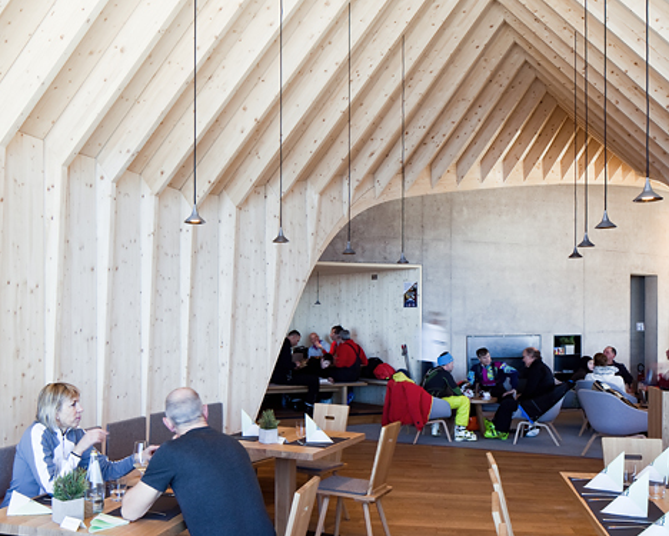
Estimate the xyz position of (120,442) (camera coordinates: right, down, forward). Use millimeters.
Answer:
(-1736, 1424, 5498)

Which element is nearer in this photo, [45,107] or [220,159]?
[45,107]

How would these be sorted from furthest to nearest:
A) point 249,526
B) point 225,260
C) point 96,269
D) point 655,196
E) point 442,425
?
point 442,425, point 225,260, point 96,269, point 655,196, point 249,526

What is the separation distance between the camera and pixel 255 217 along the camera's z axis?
7.57 metres

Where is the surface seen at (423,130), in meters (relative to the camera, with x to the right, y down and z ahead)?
(1.13, -1.72, 8.37)

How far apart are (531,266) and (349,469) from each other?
20.7 ft

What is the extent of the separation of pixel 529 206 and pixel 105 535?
10694 millimetres

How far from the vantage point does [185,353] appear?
21.4 ft

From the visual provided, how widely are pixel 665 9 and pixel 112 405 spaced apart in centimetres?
522

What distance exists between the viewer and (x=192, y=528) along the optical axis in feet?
9.98

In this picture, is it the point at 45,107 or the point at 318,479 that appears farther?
the point at 45,107

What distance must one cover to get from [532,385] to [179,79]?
6.68 m

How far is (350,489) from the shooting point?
16.3ft

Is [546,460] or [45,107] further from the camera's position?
[546,460]

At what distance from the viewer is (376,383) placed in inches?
438

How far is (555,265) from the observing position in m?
12.4

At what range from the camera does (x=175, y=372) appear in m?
6.45

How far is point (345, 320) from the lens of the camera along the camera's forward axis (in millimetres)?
12265

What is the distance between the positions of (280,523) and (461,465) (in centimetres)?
341

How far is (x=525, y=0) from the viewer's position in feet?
21.1

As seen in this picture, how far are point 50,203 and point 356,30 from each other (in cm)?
293

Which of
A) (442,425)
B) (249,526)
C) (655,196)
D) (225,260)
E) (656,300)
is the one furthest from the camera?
(656,300)

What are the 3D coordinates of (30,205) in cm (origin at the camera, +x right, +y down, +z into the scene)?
(-209, -43, 474)
